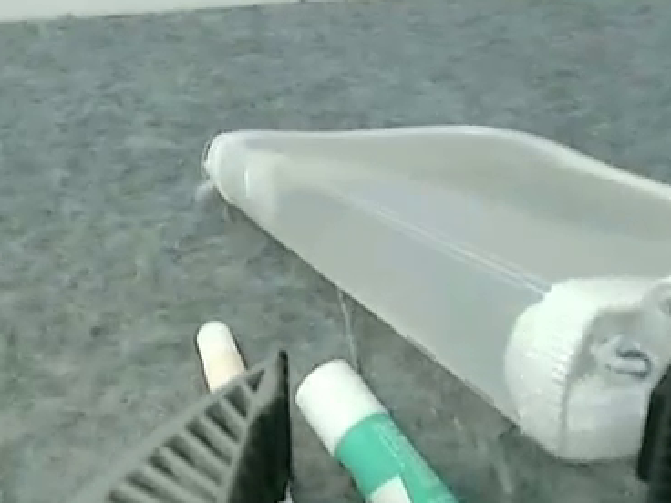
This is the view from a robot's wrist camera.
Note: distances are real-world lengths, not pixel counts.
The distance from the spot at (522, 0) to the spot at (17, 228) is 24.0 cm.
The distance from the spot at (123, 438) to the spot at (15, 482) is 2.9 cm.
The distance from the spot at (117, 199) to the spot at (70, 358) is 6.8 cm.
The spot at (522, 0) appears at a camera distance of 37.7 cm.
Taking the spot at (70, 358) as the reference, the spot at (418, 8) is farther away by 12.6 cm.
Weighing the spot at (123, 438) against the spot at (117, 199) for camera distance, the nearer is the spot at (123, 438).
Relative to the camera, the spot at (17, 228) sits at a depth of 28.5 cm.
